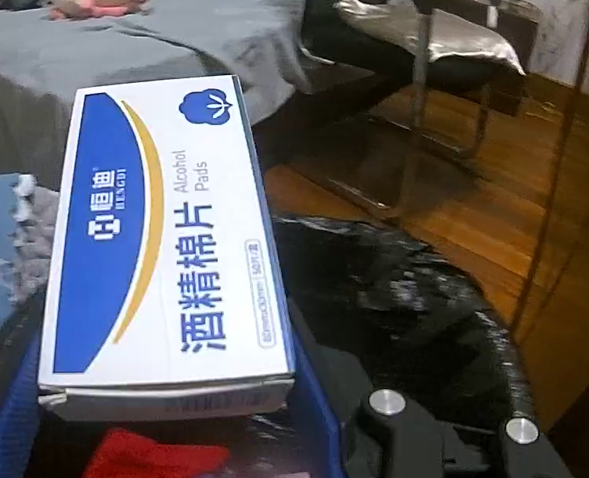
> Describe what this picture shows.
A white, blue and yellow box of alcohol pads is in front of a black plastic bag liner, with a grey-draped surface, a chair and a wooden floor behind it.
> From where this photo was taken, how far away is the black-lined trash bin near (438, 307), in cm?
Approximately 31.7 cm
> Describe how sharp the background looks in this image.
The background is somewhat soft and grainy.
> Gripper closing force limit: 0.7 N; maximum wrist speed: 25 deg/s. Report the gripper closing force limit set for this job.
The gripper closing force limit is 0.7 N.
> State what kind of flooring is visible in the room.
The floor looks like brown wood.
